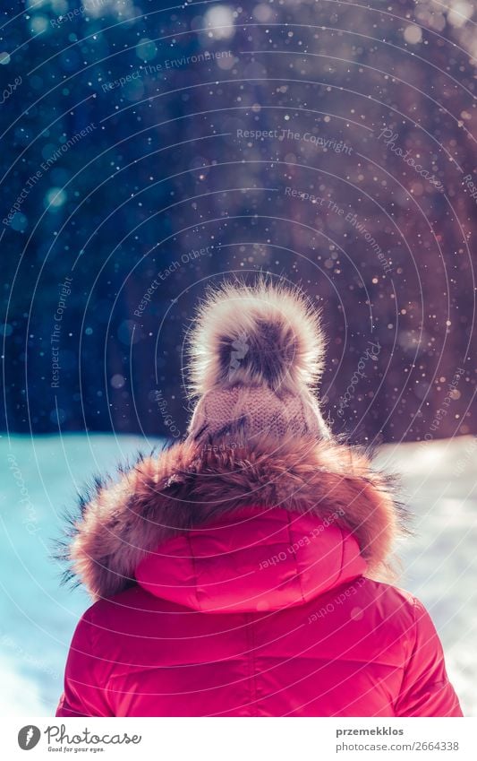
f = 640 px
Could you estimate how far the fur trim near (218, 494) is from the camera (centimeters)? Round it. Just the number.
63
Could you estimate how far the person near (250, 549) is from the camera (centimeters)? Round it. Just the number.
60
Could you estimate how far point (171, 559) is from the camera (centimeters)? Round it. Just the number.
61
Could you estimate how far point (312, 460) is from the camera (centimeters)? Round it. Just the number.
67
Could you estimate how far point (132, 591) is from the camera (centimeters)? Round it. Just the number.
67
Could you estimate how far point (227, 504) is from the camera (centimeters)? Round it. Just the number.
62
